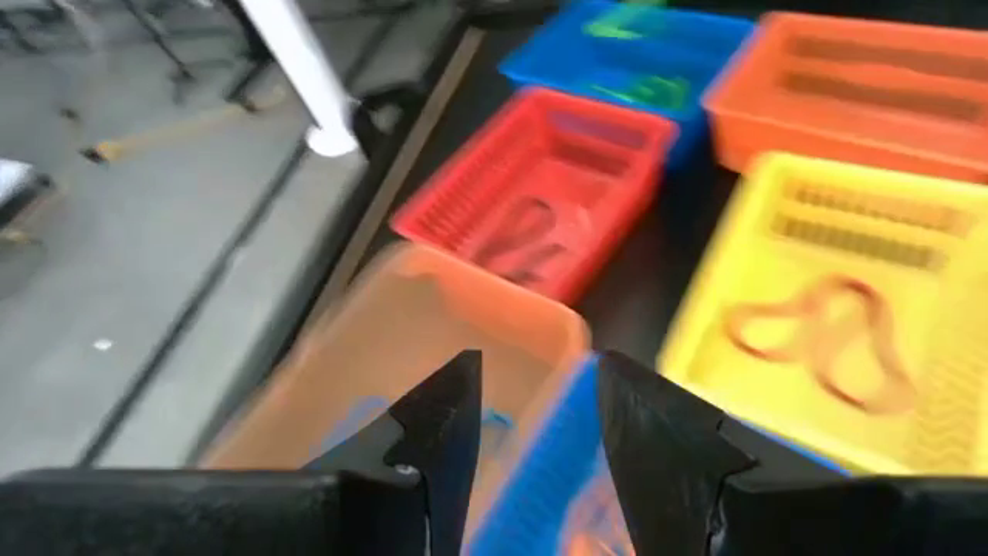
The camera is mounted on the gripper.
Quick one: lateral offset from the jaws to the tan-orange plastic basket at (405, 348), in cm? No need to be exact. Leave out the unit. Use signs: + is left. Answer: 7
How far does the hand have to reach forward to get level with the tan-orange plastic basket at (405, 348), in cm? No need to be exact. Leave out the unit. Answer: 19
